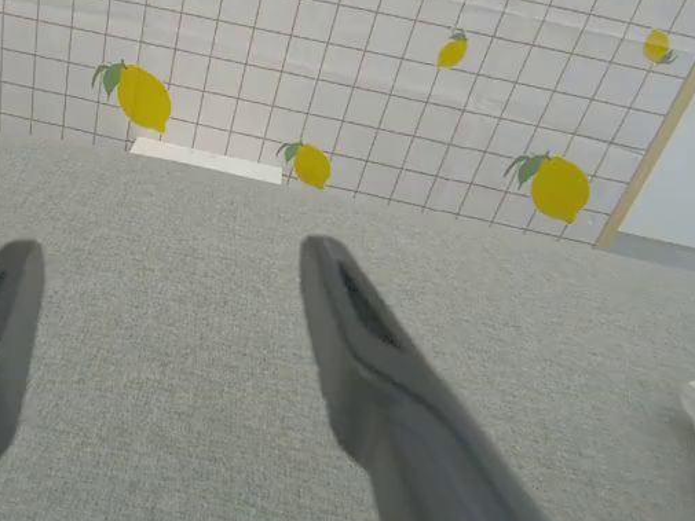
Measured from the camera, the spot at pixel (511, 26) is 93 centimeters away.
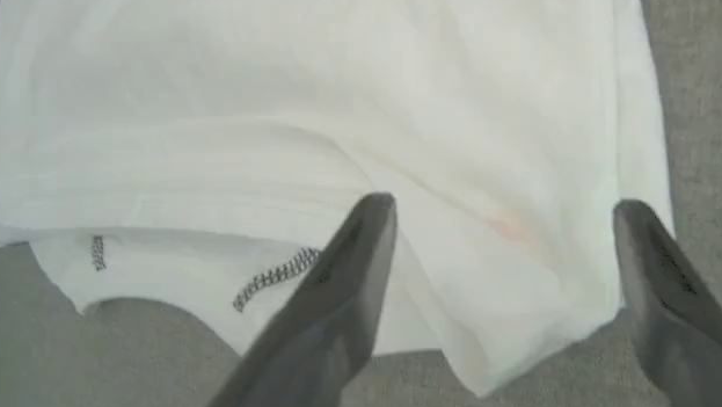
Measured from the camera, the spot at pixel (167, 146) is 23 centimeters away.
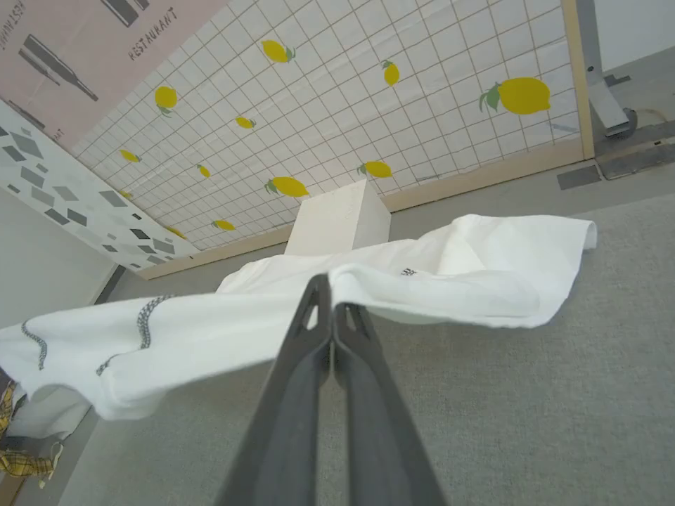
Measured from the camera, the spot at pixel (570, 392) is 22 centimeters away.
